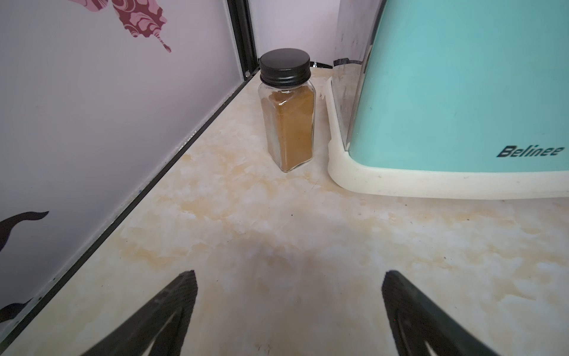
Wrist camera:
Estimate depth: pixel (512,273).
approx. 0.146 m
How far away from the viewer does pixel (129,273) sit?
approx. 0.162 m
What's the distance from my viewpoint to pixel (310,279)?
approx. 0.152 m
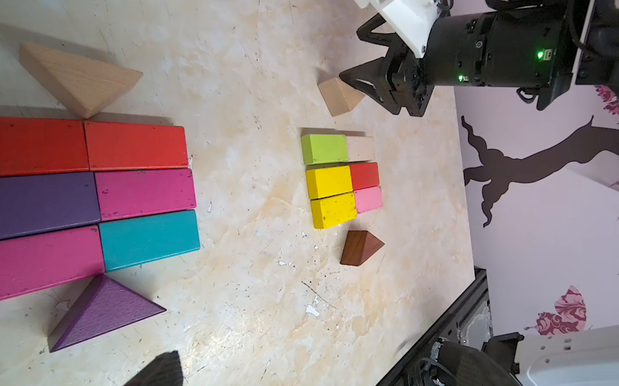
Estimate depth: pixel (223,63).
approx. 0.266 m
How far away from the viewer does pixel (127,276) sit?
approx. 0.203 m
What's the distance from my viewpoint to pixel (153,326)?
approx. 0.212 m
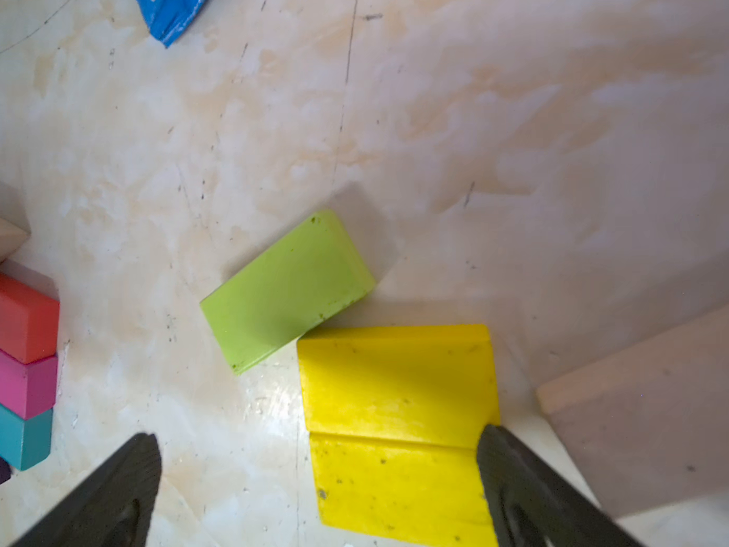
Estimate depth: pixel (18,65).
approx. 0.160 m
How far away from the viewer does pixel (468,359) sit?
approx. 0.108 m
What's the distance from my viewpoint to pixel (518,83)?
approx. 0.108 m
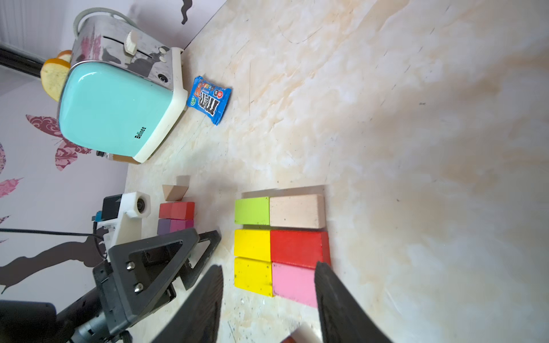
Estimate depth: pixel (260,168).
approx. 0.261 m
How far away from the viewer does pixel (469,204) sit?
approx. 0.128 m
What's the distance from my viewpoint to pixel (121,240)?
approx. 0.235 m
